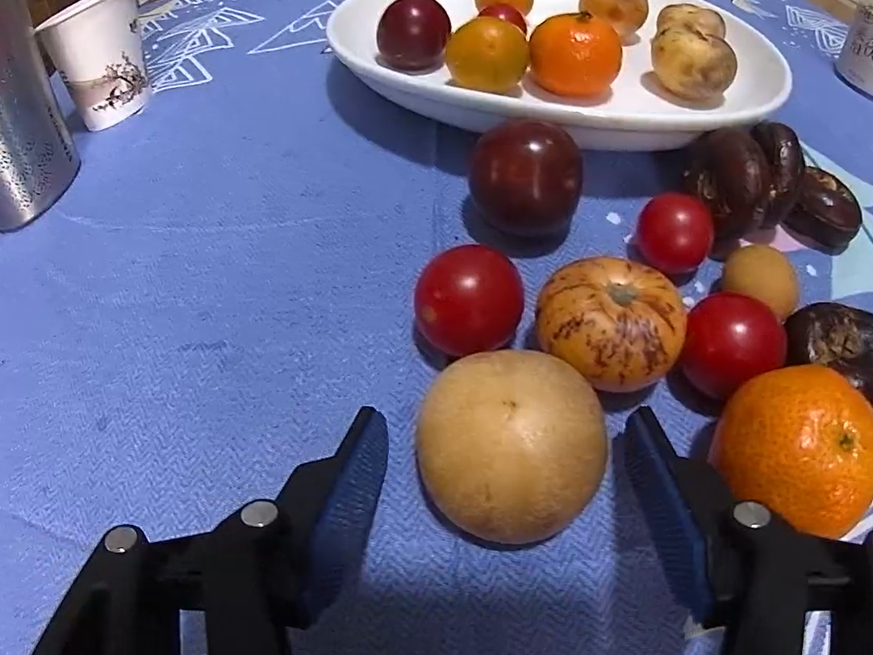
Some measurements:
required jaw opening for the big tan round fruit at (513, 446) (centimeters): 4
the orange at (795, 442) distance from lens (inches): 4
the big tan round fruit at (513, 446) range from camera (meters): 0.09
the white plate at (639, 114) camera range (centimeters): 16
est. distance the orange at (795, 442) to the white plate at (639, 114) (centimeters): 12
